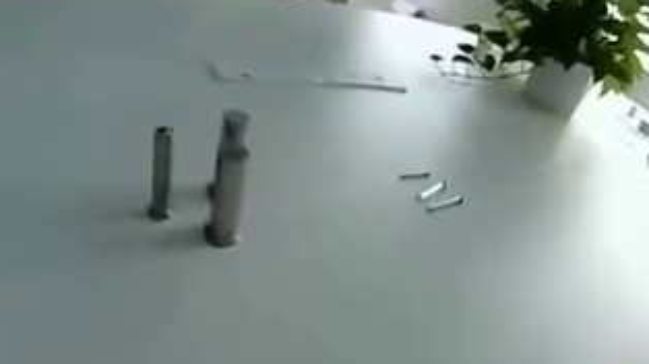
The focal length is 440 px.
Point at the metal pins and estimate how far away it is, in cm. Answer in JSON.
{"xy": [224, 183], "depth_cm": 25.2}
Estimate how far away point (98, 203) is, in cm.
26.9
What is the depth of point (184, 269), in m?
0.250
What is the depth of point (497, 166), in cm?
51.7
